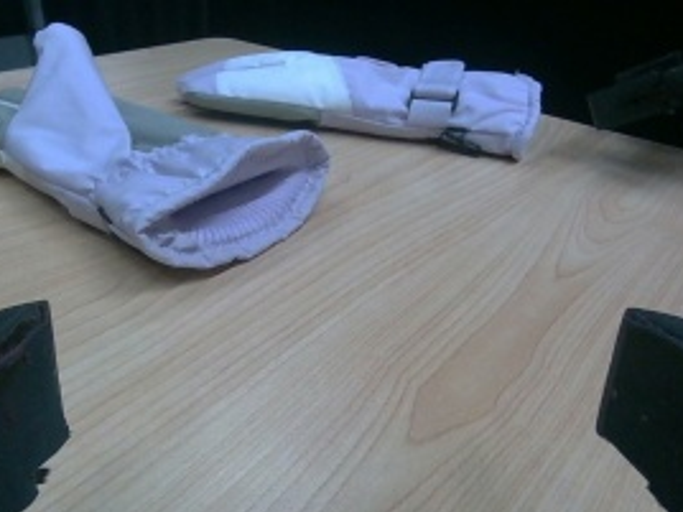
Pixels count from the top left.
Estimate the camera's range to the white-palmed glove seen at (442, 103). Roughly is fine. 36 cm.
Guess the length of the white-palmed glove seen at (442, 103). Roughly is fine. 23 cm.
